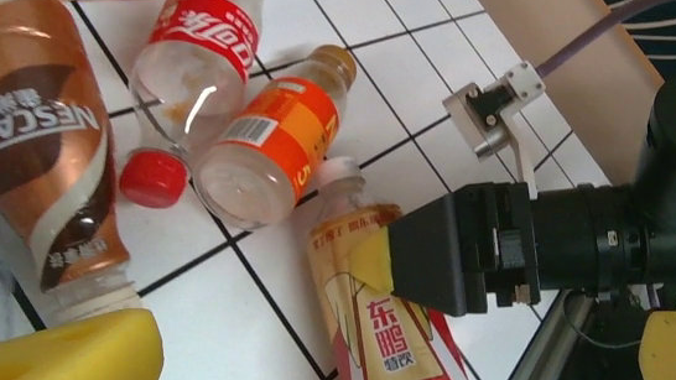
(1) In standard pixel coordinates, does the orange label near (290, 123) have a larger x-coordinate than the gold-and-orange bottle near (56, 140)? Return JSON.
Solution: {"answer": "yes"}
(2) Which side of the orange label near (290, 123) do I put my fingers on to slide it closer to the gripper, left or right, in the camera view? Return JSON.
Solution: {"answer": "left"}
